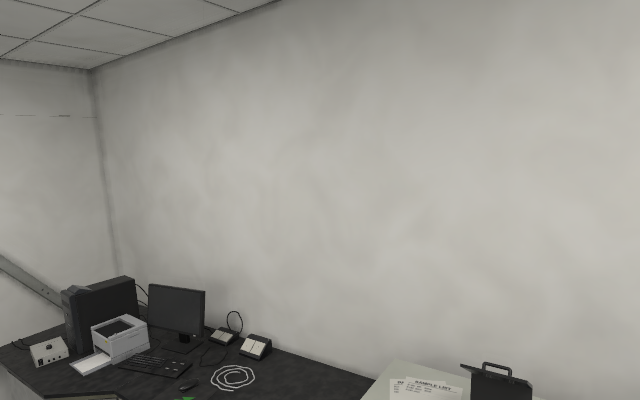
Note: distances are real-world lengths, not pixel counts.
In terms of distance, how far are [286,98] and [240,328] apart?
4.960 ft

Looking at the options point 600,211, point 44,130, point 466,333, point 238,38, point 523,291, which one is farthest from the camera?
point 44,130

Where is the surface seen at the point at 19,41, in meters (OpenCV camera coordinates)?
(-1.826, -0.963, 2.293)

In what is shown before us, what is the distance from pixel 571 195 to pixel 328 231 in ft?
3.527

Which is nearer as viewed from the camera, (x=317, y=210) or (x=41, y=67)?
(x=317, y=210)

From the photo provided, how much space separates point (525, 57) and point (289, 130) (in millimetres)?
1129

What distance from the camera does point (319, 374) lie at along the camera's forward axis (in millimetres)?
2022

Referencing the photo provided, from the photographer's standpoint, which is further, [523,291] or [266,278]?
[266,278]

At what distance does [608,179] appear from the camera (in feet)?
4.214

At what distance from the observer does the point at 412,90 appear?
161.8 centimetres

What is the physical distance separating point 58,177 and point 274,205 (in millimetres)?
1926

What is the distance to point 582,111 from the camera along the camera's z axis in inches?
51.08

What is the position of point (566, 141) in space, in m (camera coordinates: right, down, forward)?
(0.872, -0.207, 1.336)

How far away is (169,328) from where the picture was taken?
2.367 meters

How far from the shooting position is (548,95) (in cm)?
134.6

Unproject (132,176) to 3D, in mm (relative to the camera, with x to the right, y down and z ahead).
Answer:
(-1472, -184, 2963)

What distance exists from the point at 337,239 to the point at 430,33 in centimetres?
103.9

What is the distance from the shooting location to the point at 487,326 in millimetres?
1585

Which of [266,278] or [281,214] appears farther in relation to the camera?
[266,278]

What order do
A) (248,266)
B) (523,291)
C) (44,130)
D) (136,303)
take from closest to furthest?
(523,291) < (248,266) < (136,303) < (44,130)

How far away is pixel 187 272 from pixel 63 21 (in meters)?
1.696

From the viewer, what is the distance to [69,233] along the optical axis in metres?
2.987

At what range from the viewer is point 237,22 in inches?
83.42
